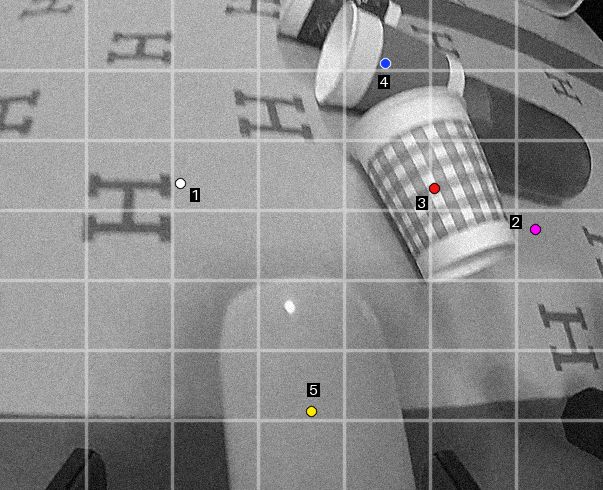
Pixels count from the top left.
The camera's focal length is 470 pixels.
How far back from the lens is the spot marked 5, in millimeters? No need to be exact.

Its depth is about 137 mm.

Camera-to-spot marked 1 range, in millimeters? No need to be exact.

The camera is 241 mm from the spot marked 1.

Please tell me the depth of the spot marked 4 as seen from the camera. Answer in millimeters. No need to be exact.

I'd estimate 262 mm.

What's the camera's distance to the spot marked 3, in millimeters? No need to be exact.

I'd say 214 mm.

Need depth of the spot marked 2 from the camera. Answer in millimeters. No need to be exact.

Approximately 298 mm.

